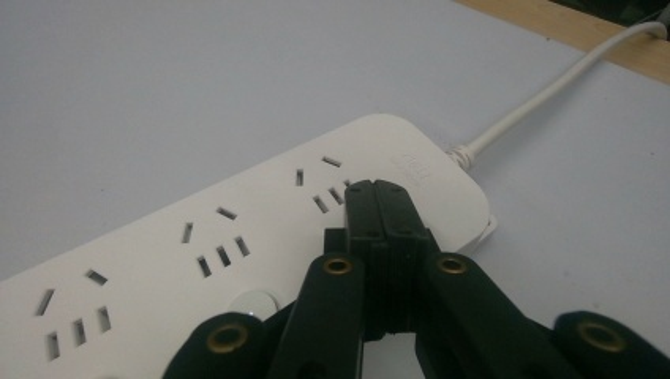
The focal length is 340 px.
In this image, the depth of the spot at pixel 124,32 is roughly 24.1 cm.
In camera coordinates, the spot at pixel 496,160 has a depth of 17.1 cm.
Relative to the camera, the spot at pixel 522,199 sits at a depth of 15.8 cm.
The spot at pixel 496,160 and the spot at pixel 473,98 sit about 4.6 cm from each other.
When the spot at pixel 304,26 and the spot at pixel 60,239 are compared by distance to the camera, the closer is the spot at pixel 60,239.
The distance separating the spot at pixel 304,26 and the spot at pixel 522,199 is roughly 18.5 cm.
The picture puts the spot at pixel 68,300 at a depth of 9.9 cm.
